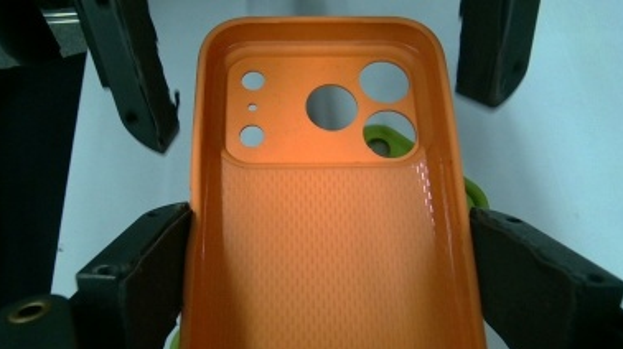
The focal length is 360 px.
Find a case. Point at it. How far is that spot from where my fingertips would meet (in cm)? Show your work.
Where the fingertips would meet: at (319, 218), depth: about 11.2 cm
Case: at (330, 247), depth: about 8.9 cm
Ahead = object depth - fingertip depth = 8.9 - 11.2 = -2.3 cm
Right of the fingertips: about 0.1 cm
Down from the fingertips: about 0.6 cm
Distance = sqrt(ahead^2 + right^2 + down^2) = sqrt((-2.3)^2 + 0.1^2 + 0.6^2) = 2.4 cm
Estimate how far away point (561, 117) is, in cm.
20.0
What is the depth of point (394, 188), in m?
0.094
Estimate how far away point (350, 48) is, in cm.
10.3
